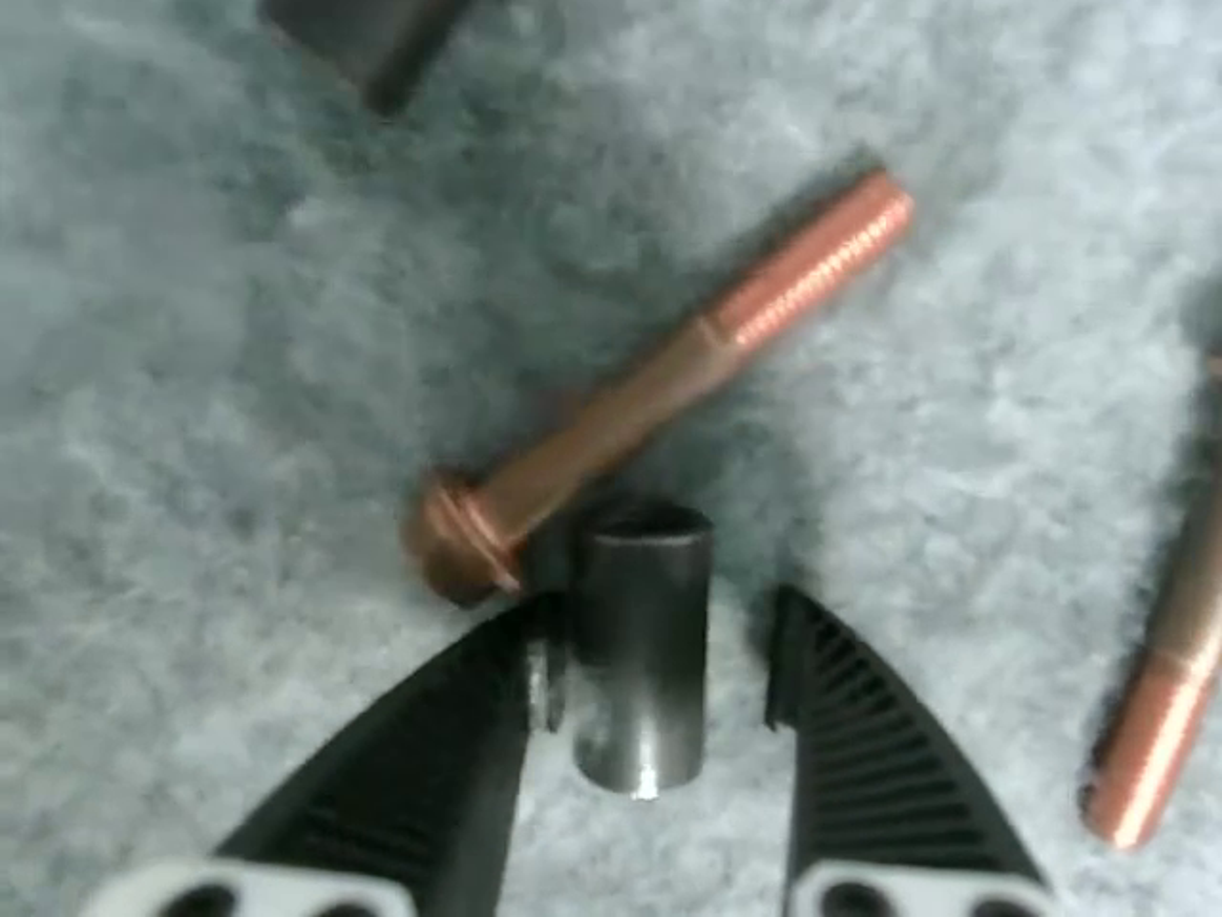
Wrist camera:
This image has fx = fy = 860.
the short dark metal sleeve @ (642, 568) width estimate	1.6 centimeters
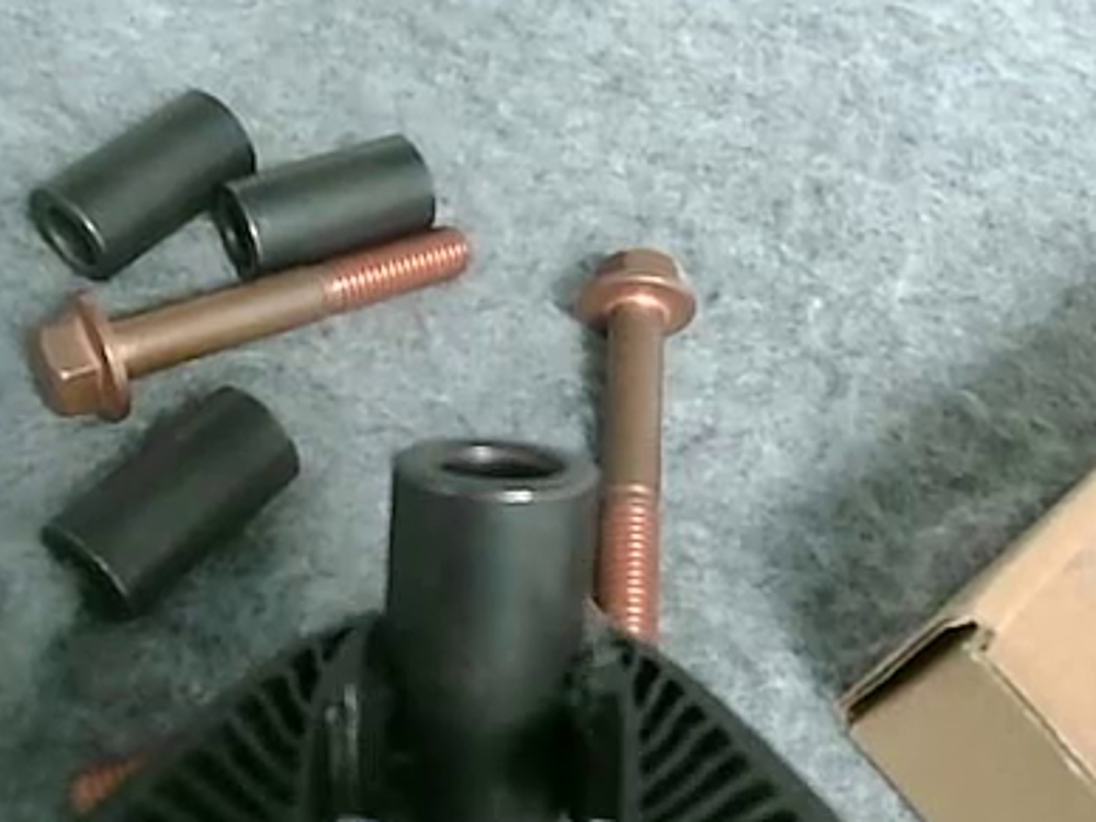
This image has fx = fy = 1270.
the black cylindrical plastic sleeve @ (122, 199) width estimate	1.6 centimeters
